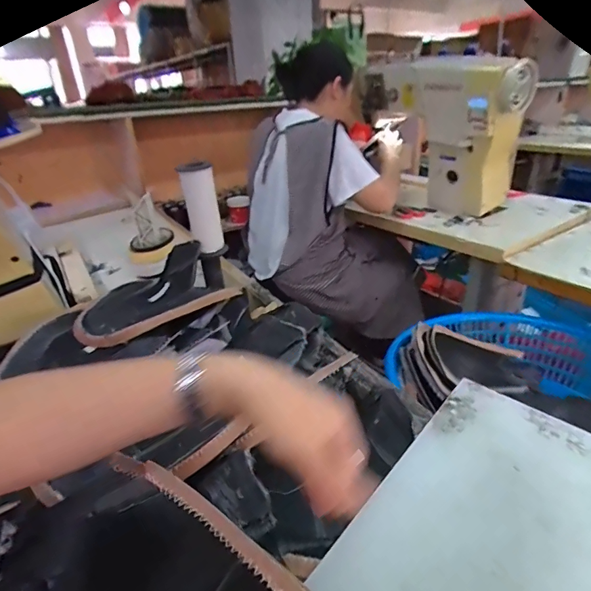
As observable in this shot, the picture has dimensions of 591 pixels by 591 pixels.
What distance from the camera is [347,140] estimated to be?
43.77 inches

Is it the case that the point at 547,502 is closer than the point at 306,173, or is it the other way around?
the point at 547,502

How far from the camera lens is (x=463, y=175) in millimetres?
1182

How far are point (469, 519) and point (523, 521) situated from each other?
3.9cm

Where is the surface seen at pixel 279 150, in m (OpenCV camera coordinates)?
(-0.046, -0.420, 1.180)

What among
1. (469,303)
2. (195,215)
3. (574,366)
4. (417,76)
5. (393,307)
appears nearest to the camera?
(195,215)

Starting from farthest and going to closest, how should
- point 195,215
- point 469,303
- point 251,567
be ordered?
point 469,303, point 195,215, point 251,567

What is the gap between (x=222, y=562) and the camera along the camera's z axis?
29.0 centimetres

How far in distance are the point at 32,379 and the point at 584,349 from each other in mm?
1037

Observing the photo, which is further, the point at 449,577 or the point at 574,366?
the point at 574,366

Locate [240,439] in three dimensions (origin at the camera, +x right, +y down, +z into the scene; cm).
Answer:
(-6.2, 16.1, 45.7)

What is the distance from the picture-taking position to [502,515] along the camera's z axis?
0.32 meters

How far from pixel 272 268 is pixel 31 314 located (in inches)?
25.44

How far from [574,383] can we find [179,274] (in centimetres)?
87.0

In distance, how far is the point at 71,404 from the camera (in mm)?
279

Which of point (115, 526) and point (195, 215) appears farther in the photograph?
point (195, 215)

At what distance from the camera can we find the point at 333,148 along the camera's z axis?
1.11 meters

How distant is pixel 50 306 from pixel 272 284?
653 millimetres

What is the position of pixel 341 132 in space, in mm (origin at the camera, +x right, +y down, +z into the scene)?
(124, -442, 1106)

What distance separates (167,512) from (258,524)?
3.39 inches

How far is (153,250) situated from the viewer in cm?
86.1

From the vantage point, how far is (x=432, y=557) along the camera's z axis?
0.980 ft

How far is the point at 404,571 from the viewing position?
294 mm
